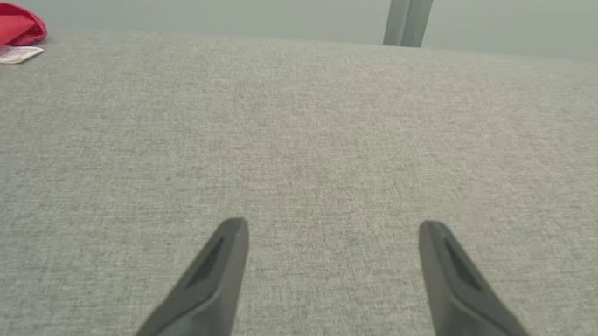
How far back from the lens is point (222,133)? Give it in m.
0.219 m
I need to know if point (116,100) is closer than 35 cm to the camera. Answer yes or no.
yes
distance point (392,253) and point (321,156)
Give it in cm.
6.6 cm
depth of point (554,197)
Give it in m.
0.198 m
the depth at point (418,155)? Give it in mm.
217 mm
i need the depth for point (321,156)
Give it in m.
0.209 m
